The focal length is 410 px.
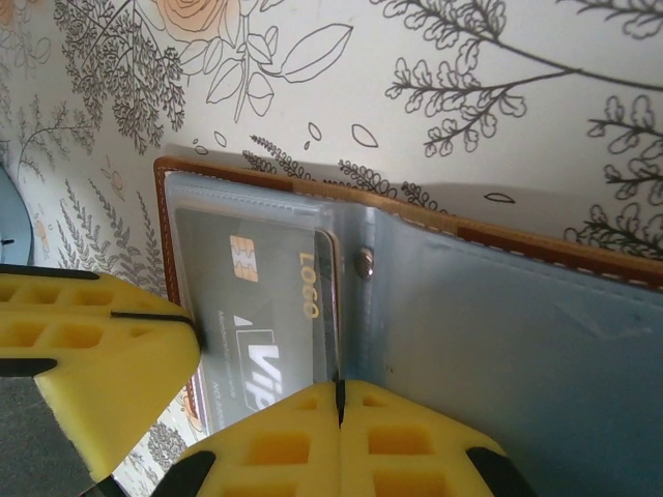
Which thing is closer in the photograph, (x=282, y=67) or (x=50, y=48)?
(x=282, y=67)

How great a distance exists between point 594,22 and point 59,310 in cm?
13.1

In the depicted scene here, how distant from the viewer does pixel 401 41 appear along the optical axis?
0.235ft

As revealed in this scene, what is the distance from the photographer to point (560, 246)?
64mm

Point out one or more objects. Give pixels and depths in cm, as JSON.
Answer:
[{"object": "plastic sleeve", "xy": [259, 222], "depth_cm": 9.8}, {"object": "grey credit card", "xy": [264, 311], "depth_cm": 10.5}]

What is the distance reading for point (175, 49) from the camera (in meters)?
0.112

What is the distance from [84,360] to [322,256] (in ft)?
0.198

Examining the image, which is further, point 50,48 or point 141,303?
point 50,48

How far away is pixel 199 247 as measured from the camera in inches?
4.53

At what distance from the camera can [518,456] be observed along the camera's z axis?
7.6 cm

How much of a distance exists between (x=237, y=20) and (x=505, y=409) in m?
0.102

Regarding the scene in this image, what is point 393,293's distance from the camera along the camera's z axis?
0.085m

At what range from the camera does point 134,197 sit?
0.153 metres

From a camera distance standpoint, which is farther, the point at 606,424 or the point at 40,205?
the point at 40,205

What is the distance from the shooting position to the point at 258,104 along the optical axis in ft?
0.322

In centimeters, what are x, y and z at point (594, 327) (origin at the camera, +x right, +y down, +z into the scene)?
(4.0, 1.2, 6.2)

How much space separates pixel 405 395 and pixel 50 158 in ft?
0.678

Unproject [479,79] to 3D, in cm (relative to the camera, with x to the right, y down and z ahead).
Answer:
(2.3, -2.7, 6.5)
